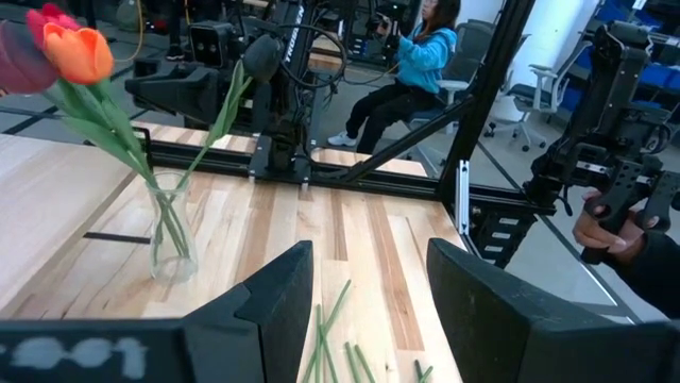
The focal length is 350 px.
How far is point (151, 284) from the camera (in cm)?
44.4
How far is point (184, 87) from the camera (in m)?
0.357
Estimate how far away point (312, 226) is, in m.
0.610
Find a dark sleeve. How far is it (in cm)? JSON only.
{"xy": [650, 275], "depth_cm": 48.1}
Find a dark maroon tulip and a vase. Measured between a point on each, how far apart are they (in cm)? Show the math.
Dark maroon tulip: pixel (29, 73), depth ≈ 24.3 cm
Vase: pixel (173, 246), depth ≈ 47.9 cm
Offset in the image plane ≈ 15.9 cm
Depth offset = 47.9 − 24.3 = 23.6 cm
Distance = √(offset in the image plane² + depth offset²) = √(15.9² + 23.6²) = 28.5 cm
